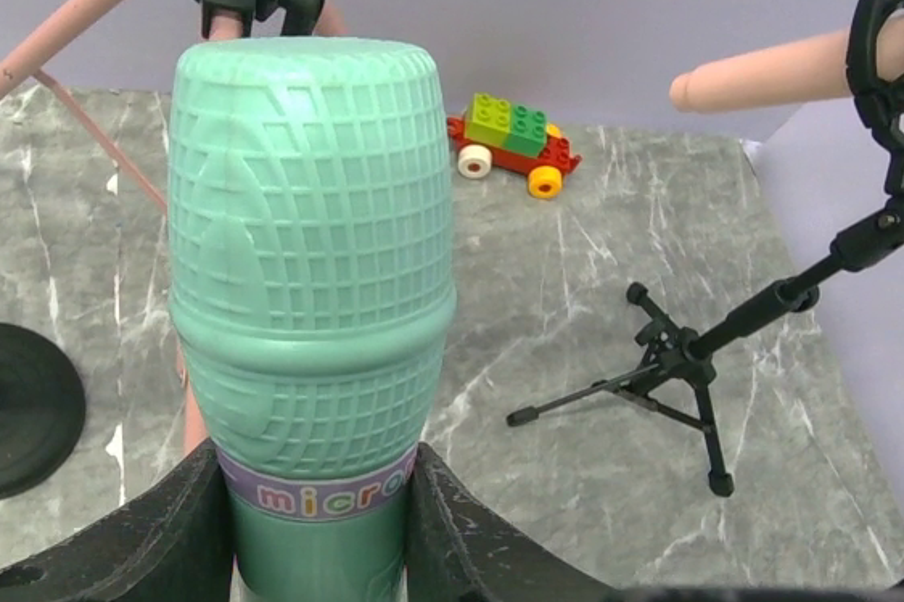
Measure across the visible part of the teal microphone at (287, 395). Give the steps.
Real span ~ 3.8 cm
Endpoints: (195, 395), (433, 395)
Apparent span = 433 - 195 = 238 px
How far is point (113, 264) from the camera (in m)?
0.47
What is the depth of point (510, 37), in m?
0.54
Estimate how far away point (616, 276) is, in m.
0.58
